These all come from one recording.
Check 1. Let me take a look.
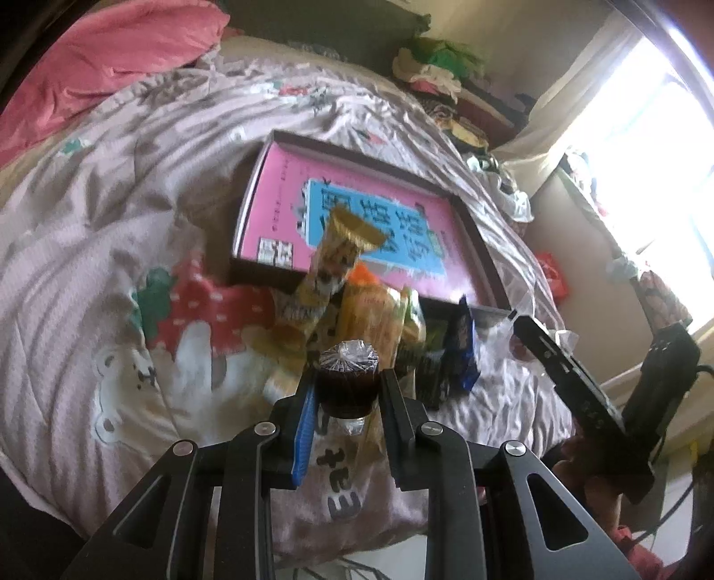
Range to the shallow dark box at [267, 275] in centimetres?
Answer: 18.9
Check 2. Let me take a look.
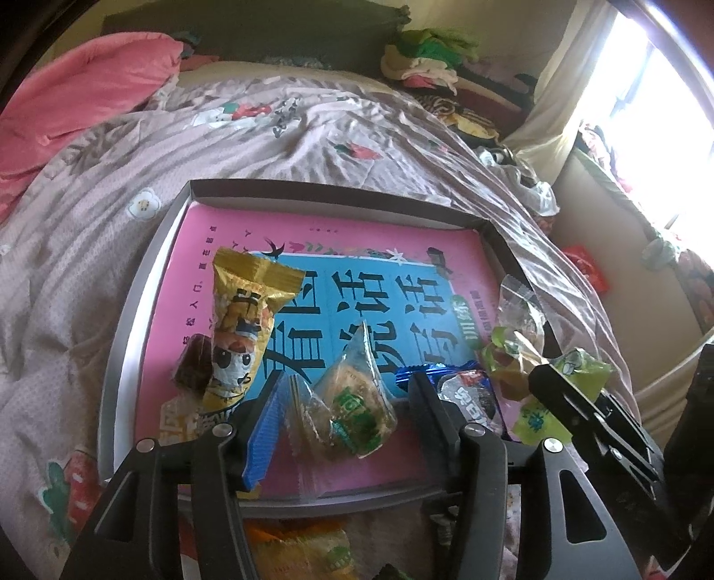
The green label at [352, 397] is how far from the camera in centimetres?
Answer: 11.5
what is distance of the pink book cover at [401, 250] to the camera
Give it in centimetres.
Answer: 23.6
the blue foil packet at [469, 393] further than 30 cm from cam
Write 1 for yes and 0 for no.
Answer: 0
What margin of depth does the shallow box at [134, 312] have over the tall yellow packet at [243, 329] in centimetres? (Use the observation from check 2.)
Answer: 2.1
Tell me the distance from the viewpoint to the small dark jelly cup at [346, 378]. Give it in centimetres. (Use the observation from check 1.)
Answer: 10.8
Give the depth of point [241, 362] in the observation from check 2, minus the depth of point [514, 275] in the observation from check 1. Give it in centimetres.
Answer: -28.5
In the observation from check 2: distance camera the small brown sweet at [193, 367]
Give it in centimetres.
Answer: 11.4
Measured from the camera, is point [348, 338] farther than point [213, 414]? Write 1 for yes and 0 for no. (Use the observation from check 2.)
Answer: 1
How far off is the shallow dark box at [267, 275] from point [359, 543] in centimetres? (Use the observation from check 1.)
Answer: 20.6
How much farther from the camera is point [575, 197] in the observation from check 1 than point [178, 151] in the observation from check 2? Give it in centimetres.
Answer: 94.6
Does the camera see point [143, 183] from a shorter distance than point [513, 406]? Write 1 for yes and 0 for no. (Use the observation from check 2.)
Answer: 0
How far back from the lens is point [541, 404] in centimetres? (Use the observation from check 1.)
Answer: 29.3
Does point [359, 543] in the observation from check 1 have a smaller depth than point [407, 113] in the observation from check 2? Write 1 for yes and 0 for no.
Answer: 1
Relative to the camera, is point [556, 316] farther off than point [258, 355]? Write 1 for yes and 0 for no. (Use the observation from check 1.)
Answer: 1
